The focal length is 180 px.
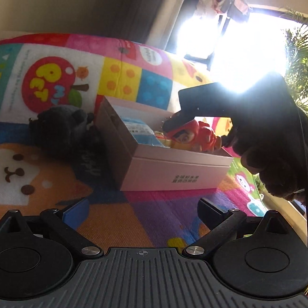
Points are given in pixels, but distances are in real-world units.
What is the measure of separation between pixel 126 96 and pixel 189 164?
0.24 m

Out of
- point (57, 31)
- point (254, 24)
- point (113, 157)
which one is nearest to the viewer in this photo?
point (113, 157)

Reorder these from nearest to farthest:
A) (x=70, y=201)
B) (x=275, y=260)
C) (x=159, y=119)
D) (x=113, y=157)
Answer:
(x=275, y=260), (x=70, y=201), (x=113, y=157), (x=159, y=119)

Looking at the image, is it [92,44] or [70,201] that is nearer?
[70,201]

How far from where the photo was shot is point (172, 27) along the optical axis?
609 mm

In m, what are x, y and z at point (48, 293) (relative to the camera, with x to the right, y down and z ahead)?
(-0.031, 0.042, 0.033)

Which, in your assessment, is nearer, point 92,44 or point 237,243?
point 237,243

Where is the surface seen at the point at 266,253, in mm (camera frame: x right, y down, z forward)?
(45, 39, 52)

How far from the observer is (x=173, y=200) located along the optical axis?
0.784 ft

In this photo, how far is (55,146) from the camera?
0.19 m

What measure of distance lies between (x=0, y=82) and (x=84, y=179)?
266 mm

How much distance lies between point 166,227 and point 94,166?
12.7cm

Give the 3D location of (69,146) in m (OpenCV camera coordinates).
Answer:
(-0.105, -0.010, 0.201)

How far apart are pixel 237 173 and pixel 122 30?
0.90 m

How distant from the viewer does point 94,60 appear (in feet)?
1.12

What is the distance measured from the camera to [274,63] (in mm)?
1673

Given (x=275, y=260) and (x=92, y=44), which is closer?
(x=275, y=260)

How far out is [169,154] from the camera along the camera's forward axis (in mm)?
213

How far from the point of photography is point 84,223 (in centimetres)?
15.1

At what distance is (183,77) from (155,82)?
10.8cm

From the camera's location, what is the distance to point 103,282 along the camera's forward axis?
0.141 feet

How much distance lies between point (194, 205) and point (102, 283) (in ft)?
0.72

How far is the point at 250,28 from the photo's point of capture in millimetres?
1789
